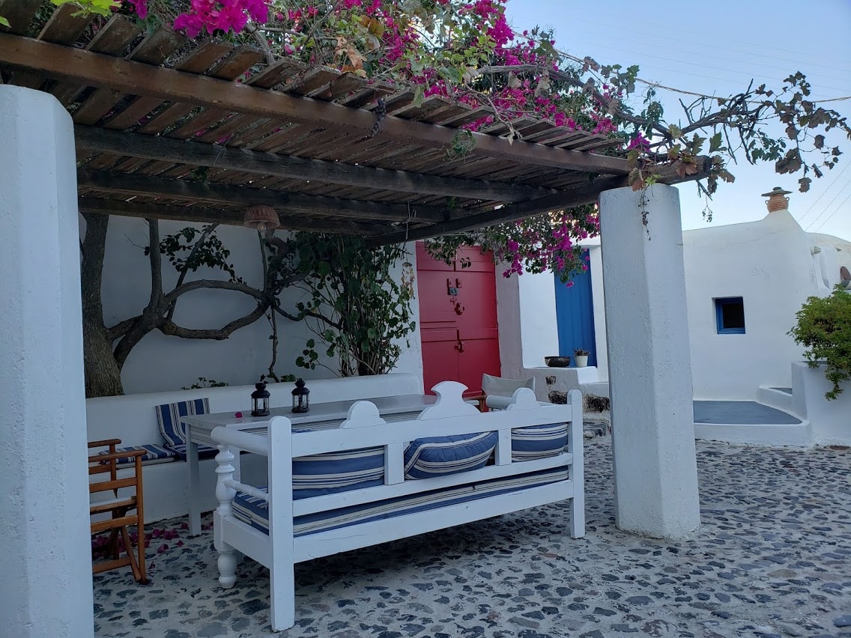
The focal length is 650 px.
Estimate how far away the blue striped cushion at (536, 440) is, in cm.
408.2
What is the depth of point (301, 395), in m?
4.62
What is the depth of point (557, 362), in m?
8.93
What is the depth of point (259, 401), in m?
4.49
